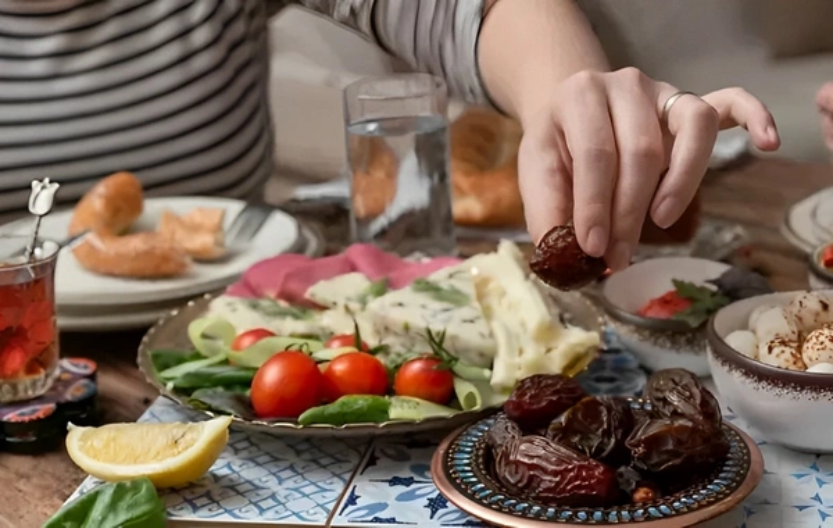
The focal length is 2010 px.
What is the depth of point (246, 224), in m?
1.200
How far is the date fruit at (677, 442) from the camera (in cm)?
85.8
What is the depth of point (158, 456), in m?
0.912
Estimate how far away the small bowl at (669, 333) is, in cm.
102.0
